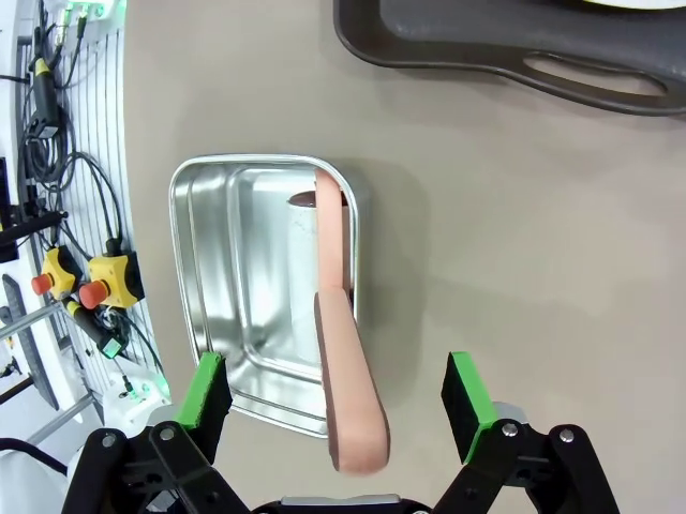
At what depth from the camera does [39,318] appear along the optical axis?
682 mm

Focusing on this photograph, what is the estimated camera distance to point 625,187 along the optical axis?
0.593ft

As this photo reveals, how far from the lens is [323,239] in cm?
19.8

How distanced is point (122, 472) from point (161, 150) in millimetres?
279

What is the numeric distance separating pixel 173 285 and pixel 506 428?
0.32 meters

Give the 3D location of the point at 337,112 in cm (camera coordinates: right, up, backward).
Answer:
(-0.5, 9.4, -23.2)

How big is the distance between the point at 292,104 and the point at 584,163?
0.610 ft

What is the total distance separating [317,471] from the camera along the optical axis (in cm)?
34.5

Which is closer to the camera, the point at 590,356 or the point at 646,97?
the point at 646,97

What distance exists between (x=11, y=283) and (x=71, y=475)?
1.991ft

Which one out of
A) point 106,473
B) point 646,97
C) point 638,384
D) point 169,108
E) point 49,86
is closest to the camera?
point 106,473

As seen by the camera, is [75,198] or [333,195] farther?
[75,198]

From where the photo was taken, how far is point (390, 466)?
308mm

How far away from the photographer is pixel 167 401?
0.63 metres

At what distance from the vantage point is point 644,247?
0.18m

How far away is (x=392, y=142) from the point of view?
0.739ft

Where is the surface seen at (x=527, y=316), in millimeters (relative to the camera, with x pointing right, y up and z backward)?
(116, -34, -226)

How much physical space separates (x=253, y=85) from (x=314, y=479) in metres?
0.36

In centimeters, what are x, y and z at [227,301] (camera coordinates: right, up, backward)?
(-9.2, -3.0, -29.1)

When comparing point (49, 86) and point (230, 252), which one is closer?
point (230, 252)

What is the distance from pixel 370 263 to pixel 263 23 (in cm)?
18.4

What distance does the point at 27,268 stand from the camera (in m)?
0.69

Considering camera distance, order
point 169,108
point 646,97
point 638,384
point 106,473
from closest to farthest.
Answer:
1. point 106,473
2. point 646,97
3. point 638,384
4. point 169,108
